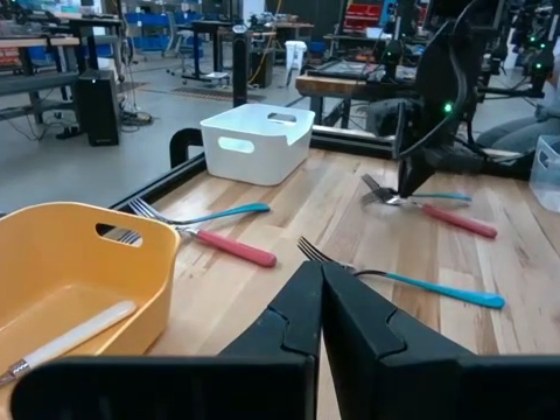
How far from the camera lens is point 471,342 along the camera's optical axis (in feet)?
0.984

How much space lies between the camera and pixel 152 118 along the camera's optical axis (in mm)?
4133

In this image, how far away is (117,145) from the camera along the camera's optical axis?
3.513 m

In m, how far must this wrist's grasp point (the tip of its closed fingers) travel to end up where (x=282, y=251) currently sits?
0.304

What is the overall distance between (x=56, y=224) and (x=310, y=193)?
1.106 ft

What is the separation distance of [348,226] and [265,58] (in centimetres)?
441.2

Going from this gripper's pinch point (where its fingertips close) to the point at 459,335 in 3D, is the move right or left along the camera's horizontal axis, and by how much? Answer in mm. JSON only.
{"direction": "right", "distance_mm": 136}

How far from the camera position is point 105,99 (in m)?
3.418

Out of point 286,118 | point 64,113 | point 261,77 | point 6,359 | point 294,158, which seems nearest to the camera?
point 6,359

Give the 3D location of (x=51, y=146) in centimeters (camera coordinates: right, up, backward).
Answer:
(-200.9, 56.1, -335.9)

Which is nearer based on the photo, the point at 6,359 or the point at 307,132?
the point at 6,359

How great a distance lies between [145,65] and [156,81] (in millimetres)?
245

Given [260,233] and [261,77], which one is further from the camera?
[261,77]

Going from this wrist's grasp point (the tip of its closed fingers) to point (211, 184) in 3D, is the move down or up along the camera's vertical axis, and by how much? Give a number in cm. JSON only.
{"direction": "up", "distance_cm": 5.8}

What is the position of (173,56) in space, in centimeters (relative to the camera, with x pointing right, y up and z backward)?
(-143.3, 206.4, -511.9)

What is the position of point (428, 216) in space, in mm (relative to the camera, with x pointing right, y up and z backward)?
(201, -9, -506)

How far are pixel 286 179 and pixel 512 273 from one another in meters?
0.337

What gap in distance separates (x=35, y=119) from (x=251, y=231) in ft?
13.464

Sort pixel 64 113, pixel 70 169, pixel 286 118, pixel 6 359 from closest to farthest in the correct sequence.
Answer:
pixel 6 359 → pixel 286 118 → pixel 70 169 → pixel 64 113

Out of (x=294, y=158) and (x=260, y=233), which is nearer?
(x=260, y=233)

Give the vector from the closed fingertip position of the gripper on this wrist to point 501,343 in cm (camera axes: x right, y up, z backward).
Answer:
(16.8, -8.9, -19.1)

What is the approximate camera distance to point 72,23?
11.056ft

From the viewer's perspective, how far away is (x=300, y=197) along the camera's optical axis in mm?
544

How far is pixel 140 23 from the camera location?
15.812 ft

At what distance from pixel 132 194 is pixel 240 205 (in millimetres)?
138

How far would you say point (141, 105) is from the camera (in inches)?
179.31

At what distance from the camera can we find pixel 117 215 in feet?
0.996
